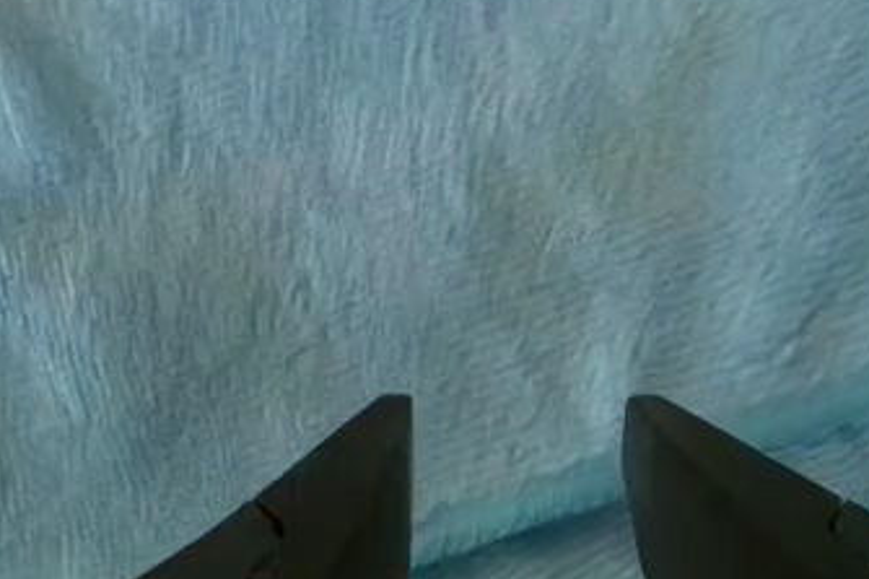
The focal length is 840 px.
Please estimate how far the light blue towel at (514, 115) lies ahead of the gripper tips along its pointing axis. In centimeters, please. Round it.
5
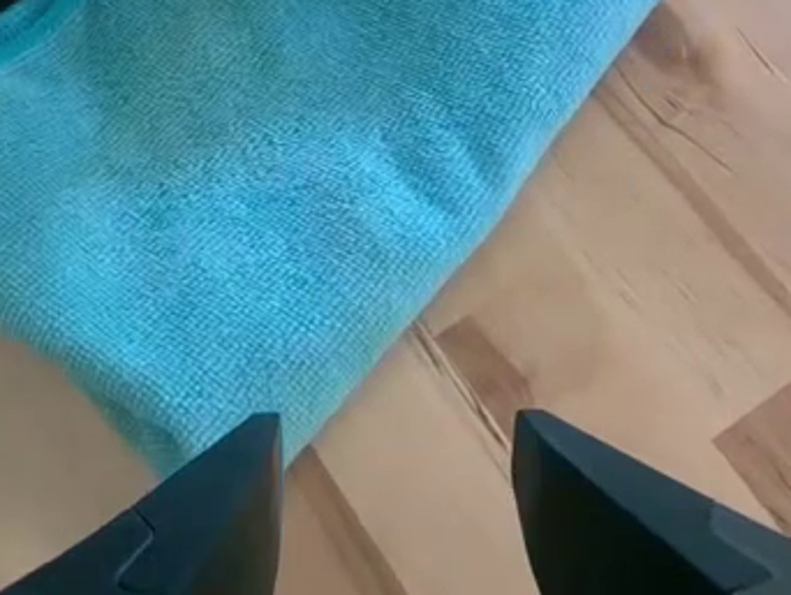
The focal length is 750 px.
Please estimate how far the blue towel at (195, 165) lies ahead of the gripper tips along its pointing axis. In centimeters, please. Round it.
12
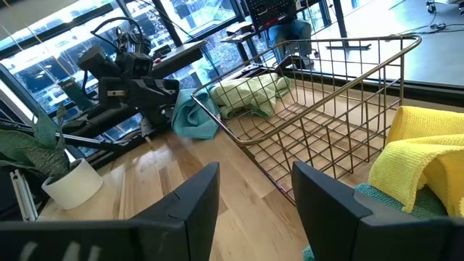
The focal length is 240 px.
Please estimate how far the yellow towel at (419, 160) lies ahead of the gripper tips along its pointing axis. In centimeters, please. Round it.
5
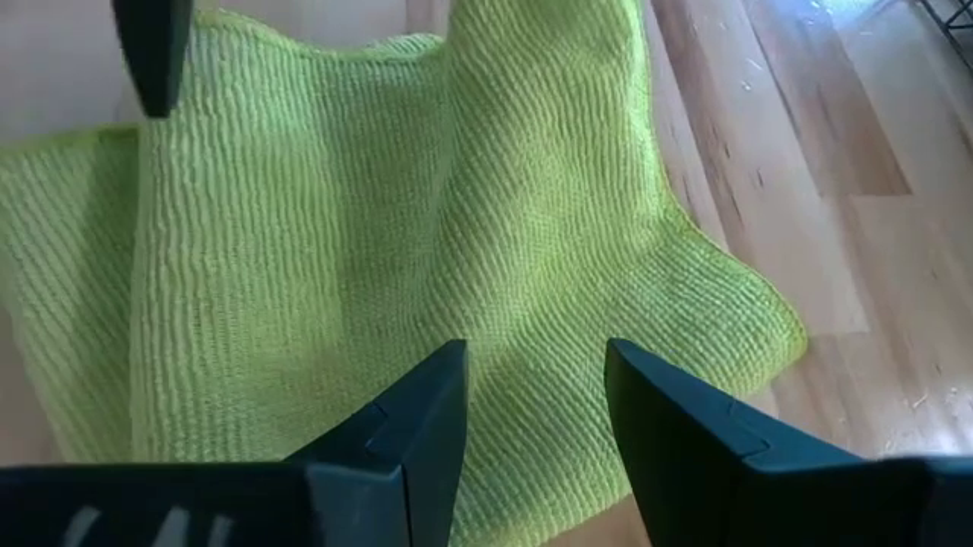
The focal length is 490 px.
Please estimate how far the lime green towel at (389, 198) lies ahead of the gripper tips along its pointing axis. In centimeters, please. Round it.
4
